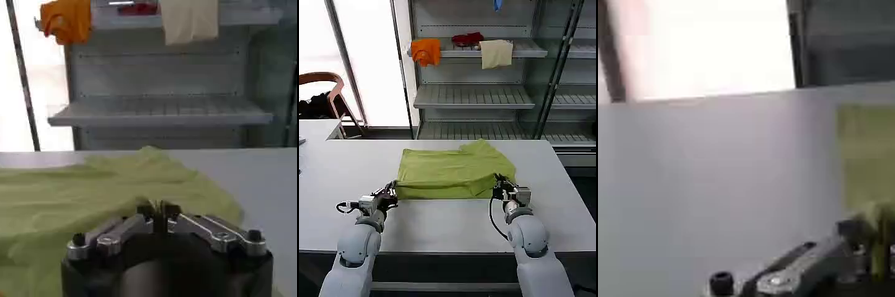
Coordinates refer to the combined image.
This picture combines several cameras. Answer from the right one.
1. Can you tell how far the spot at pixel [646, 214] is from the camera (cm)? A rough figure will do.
37 cm
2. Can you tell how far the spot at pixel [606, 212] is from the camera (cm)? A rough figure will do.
38 cm
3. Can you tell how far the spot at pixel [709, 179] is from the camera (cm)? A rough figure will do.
40 cm
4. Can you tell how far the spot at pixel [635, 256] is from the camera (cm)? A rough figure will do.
33 cm
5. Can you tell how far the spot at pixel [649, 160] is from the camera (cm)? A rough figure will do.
45 cm
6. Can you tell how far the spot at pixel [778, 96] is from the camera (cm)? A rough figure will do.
55 cm
